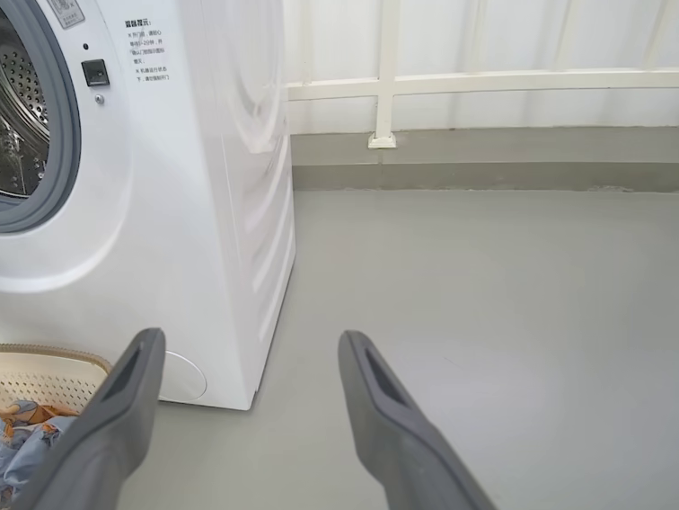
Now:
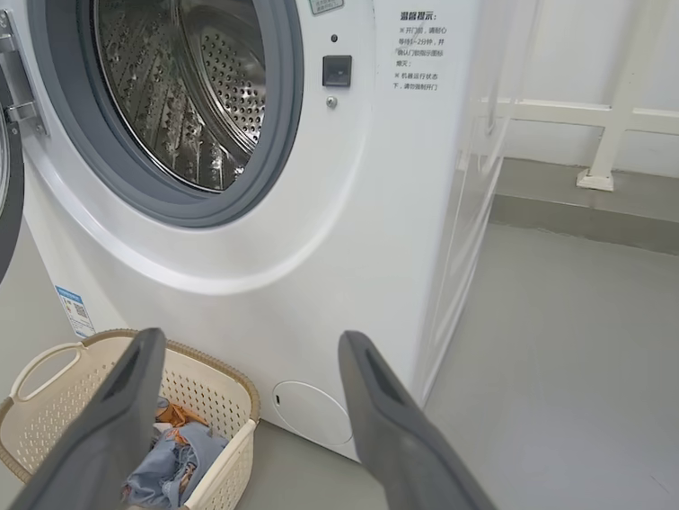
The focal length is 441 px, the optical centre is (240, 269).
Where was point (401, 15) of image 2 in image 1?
[126, 24]
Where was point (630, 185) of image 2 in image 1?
[410, 141]
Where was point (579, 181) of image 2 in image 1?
[370, 143]
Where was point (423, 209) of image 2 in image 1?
[188, 175]
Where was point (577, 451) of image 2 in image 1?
[385, 352]
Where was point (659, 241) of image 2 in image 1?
[436, 180]
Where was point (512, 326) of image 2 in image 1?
[331, 269]
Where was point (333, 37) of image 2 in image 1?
[85, 45]
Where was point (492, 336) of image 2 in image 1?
[317, 281]
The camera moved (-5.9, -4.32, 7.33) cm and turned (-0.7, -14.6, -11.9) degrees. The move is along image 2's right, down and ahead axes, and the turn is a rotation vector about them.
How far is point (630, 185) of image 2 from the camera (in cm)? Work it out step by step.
In image 1: (410, 141)
Lens distortion: too large to triangulate
Depth by eye ≈ 92.1 cm
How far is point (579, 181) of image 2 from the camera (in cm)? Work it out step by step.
In image 1: (370, 143)
Lens distortion: too large to triangulate
Depth by eye ≈ 94.2 cm
